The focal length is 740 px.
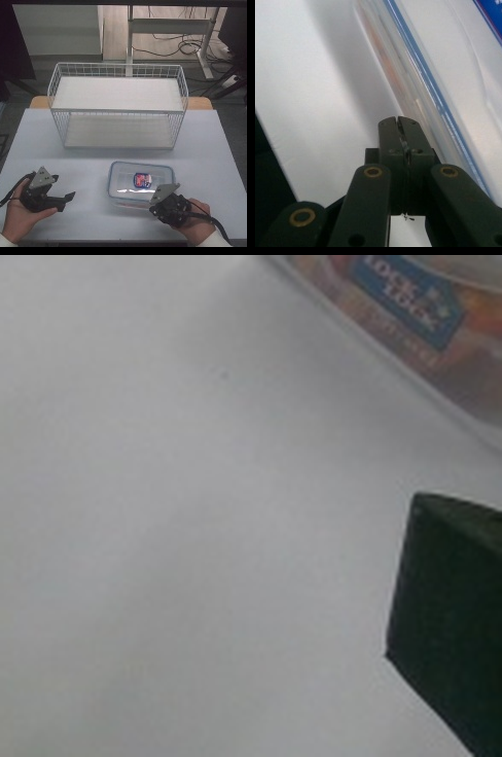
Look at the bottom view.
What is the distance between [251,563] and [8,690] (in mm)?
66

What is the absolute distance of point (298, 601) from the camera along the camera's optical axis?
0.604 feet

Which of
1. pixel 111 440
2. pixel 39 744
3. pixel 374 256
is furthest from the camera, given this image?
pixel 374 256

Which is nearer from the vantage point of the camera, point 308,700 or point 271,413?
point 308,700

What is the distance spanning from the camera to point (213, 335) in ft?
0.742

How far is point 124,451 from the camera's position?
0.197 meters

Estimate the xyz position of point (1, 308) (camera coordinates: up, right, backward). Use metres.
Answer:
(0.060, -0.074, -0.215)

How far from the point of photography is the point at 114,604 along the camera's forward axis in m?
0.173

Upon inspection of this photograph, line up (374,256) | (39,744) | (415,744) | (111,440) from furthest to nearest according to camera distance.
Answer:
(374,256), (111,440), (415,744), (39,744)

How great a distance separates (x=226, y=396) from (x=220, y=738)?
0.317 ft

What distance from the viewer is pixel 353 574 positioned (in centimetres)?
19.2

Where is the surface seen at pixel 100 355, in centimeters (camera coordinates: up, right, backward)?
(4.3, -4.4, -21.3)

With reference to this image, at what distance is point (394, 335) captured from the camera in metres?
0.227

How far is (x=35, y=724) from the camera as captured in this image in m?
0.154

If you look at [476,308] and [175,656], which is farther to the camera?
[476,308]

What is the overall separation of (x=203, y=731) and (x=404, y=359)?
0.125 meters

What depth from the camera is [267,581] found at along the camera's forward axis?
0.608ft

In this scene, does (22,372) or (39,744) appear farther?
(22,372)

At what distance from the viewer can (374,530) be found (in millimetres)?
200

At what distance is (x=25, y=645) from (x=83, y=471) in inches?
1.99

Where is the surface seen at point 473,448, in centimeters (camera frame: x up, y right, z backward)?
(1.5, 5.8, -22.2)

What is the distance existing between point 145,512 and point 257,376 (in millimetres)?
58
